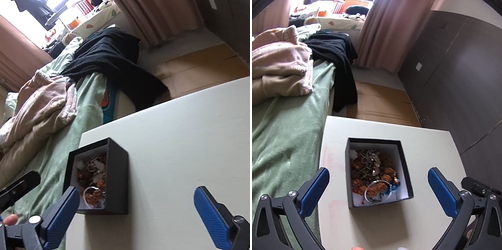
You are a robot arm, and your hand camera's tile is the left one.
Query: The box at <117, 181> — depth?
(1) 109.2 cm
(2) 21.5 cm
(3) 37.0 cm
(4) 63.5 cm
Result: (2) 21.5 cm
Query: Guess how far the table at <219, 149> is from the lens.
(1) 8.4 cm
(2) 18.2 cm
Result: (2) 18.2 cm
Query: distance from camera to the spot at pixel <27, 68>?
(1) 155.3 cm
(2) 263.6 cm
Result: (1) 155.3 cm
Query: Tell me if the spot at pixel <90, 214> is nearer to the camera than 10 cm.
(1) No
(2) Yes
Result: (1) No
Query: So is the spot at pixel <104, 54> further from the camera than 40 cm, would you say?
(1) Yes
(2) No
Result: (1) Yes
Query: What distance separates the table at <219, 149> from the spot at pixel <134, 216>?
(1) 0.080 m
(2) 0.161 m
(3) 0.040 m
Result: (2) 0.161 m
